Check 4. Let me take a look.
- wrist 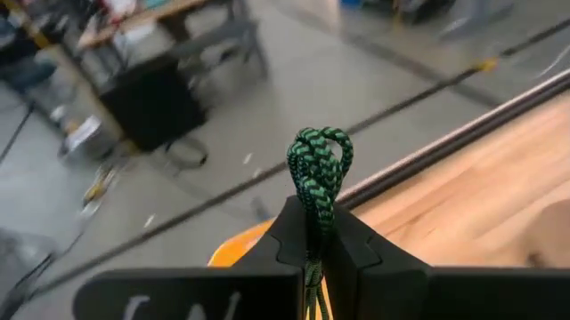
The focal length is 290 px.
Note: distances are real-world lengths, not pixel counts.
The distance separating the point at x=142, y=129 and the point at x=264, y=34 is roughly 2.02 meters.
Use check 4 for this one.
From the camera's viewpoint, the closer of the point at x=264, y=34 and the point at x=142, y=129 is the point at x=142, y=129.
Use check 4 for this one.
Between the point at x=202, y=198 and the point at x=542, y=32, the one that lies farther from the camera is the point at x=542, y=32.
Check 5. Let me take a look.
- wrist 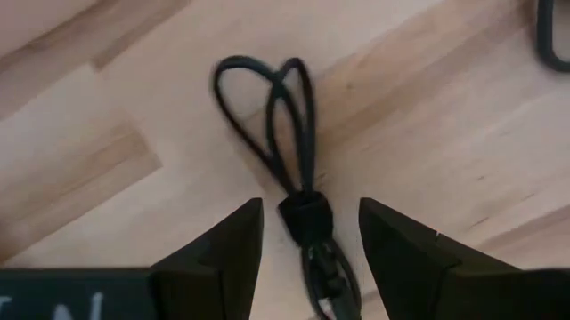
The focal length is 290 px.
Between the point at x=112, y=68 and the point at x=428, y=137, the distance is 0.12 meters.
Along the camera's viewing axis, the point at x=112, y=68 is 0.10 meters out.
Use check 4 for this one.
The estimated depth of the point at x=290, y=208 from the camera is 0.09 meters.
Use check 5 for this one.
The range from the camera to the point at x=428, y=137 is 0.11 meters.
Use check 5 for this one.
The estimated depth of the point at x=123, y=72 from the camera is 0.10 meters.
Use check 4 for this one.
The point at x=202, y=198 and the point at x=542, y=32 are 2.77 meters apart.
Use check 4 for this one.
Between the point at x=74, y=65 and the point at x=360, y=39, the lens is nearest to the point at x=74, y=65.
